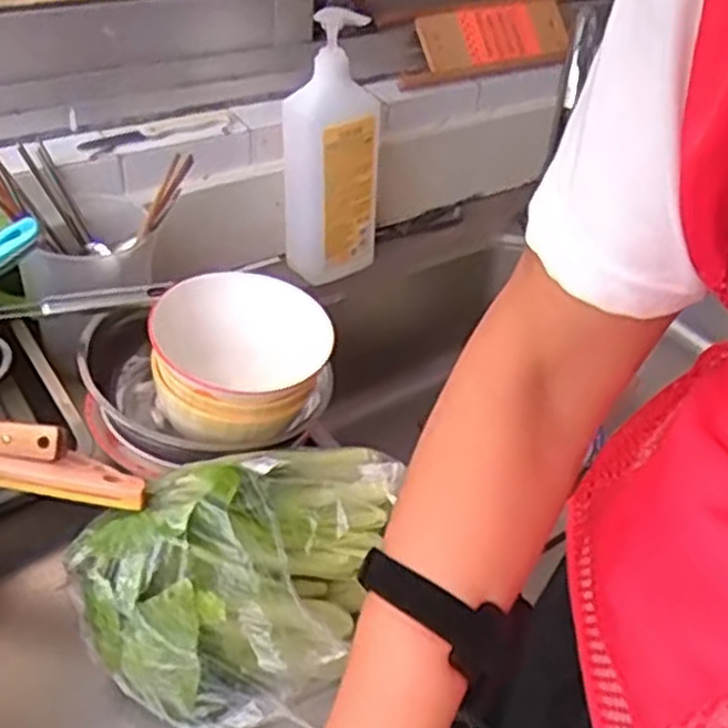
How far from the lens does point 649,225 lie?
317 millimetres

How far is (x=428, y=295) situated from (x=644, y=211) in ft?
2.629

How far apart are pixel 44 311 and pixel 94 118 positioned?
10.76 inches

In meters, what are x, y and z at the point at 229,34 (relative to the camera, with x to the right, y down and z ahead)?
(-0.152, -0.374, 0.949)

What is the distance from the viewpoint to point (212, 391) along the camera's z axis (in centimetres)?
67.2

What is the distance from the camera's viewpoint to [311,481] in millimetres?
633

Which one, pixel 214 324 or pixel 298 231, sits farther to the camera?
pixel 298 231

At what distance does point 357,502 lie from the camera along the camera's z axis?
0.639 metres

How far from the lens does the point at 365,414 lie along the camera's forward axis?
111.3 centimetres

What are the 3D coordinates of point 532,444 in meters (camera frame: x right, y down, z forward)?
(0.082, 0.039, 0.404)

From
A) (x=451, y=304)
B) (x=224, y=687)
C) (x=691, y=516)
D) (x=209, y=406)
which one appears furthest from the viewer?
(x=451, y=304)

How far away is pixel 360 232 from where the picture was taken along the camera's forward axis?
984 millimetres

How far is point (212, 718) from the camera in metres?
0.541

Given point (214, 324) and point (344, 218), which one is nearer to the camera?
point (214, 324)

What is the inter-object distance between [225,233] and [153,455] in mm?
335

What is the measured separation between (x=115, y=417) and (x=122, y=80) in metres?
0.401

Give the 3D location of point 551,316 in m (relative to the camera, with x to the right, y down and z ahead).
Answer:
(0.086, -0.022, 0.380)

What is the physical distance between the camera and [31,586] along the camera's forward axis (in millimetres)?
708

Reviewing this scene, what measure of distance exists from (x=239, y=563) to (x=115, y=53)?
0.584 metres

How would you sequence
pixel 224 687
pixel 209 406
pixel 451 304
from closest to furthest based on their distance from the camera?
pixel 224 687 < pixel 209 406 < pixel 451 304

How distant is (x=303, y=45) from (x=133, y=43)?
209 millimetres

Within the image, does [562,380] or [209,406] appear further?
[209,406]

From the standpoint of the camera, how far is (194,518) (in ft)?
1.857
